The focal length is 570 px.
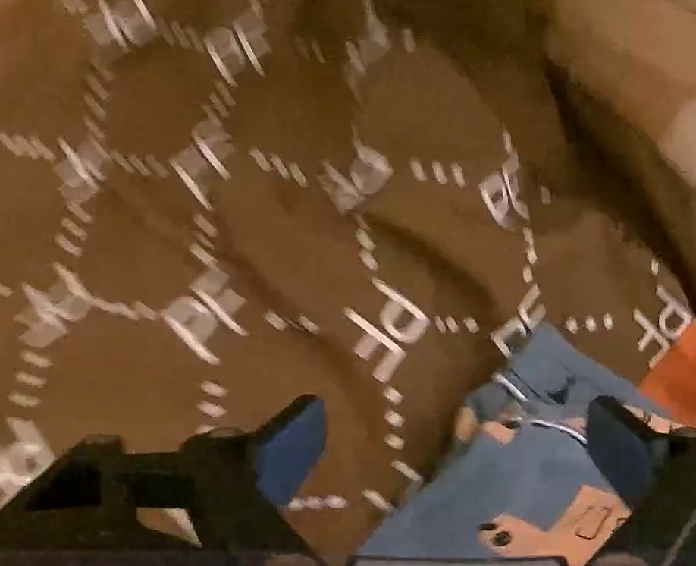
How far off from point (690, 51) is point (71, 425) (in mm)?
425

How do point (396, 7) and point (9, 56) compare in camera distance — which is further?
point (396, 7)

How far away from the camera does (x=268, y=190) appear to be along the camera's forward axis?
0.740 ft

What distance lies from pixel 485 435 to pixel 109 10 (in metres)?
0.251

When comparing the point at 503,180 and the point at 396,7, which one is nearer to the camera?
the point at 503,180

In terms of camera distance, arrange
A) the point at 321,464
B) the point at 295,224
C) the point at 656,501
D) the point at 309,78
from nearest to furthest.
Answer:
the point at 656,501
the point at 321,464
the point at 295,224
the point at 309,78

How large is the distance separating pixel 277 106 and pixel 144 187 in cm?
7.1

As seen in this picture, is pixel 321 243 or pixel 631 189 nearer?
pixel 321 243

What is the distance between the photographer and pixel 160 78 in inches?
9.84

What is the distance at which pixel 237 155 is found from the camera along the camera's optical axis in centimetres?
23.2

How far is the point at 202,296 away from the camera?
219mm

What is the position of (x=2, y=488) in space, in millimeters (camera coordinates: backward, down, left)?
(-158, 69, 122)

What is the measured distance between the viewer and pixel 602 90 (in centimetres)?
37.7

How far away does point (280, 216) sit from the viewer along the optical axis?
0.730ft

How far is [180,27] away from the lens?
250 millimetres

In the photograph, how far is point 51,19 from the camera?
0.225 metres

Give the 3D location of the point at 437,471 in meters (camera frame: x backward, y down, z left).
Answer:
(-0.206, 0.073, -0.032)

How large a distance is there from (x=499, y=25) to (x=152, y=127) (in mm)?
207

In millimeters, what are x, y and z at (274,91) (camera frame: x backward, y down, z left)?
(-256, -90, 37)

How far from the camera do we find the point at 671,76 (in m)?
0.340

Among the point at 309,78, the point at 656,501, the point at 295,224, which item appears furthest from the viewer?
the point at 309,78

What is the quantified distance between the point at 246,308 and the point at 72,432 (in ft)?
0.274

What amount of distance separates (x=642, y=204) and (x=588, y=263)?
7.3 centimetres
